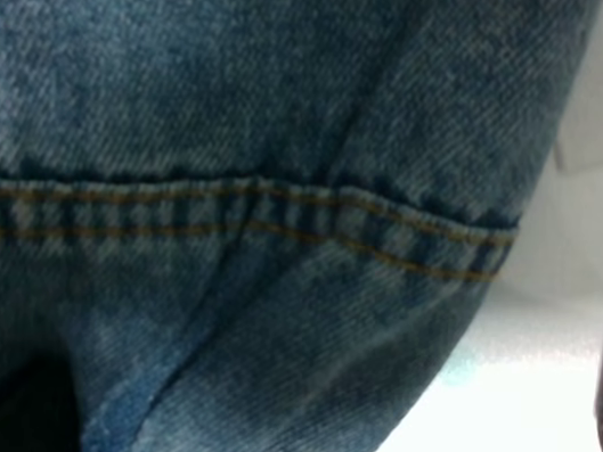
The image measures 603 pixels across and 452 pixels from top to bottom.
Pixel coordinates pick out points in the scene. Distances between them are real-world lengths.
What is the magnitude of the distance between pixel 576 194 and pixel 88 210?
73 mm

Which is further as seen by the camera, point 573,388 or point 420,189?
point 573,388

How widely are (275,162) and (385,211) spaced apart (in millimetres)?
18

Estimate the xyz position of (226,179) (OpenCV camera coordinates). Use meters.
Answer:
(-0.011, -0.007, 0.101)

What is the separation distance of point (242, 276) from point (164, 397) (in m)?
0.023

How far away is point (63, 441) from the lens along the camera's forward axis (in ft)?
0.346

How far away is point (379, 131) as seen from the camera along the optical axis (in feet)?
0.308

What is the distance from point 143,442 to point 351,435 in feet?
0.105

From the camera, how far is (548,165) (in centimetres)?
10.6

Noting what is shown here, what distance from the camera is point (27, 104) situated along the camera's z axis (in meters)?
0.092

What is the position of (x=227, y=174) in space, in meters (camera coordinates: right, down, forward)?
(-0.011, -0.007, 0.101)

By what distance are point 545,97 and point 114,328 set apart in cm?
6.9

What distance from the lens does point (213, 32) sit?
0.310 ft

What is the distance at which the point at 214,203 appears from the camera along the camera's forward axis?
101mm

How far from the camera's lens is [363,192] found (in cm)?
9.5

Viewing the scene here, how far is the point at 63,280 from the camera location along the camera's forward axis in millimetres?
99

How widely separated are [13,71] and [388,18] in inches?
1.95

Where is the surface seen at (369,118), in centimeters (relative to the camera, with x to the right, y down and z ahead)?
(0.9, -1.5, 9.4)

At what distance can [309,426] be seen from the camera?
10.5cm

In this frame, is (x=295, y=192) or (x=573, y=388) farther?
(x=573, y=388)

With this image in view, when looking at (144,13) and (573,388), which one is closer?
(144,13)
